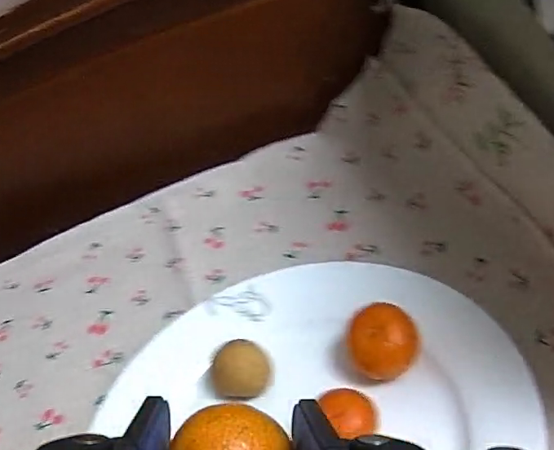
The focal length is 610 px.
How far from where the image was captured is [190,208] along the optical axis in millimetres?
402

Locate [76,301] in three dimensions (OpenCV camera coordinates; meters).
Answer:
(-0.128, 0.048, 0.371)

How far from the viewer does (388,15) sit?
0.389 m

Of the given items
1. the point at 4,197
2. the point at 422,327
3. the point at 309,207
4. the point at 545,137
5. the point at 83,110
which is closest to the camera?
the point at 545,137

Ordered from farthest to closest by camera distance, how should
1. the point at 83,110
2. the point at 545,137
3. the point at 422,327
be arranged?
1. the point at 83,110
2. the point at 422,327
3. the point at 545,137

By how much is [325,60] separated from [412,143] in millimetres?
99

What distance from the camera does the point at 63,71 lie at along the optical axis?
0.387 metres

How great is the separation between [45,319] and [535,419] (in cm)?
29.3

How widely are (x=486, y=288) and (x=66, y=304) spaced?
10.01 inches

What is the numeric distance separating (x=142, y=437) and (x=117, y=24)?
322 mm

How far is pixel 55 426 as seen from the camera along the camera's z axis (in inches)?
11.85

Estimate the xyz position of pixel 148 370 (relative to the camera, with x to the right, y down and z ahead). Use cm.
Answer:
(-6.5, 7.4, 29.9)

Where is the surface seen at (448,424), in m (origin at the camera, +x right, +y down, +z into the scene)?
(0.073, 0.082, 0.237)

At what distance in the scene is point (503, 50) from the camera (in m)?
0.269

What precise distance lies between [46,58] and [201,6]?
11.0 cm

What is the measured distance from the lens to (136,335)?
0.336m

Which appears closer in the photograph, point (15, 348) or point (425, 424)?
point (425, 424)

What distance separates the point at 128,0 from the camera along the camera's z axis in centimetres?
34.9

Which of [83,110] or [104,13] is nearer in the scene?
[104,13]

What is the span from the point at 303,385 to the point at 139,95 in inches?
9.30

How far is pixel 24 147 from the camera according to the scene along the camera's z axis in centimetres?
42.0

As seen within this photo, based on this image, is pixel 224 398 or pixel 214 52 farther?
pixel 214 52

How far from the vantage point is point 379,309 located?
260 mm
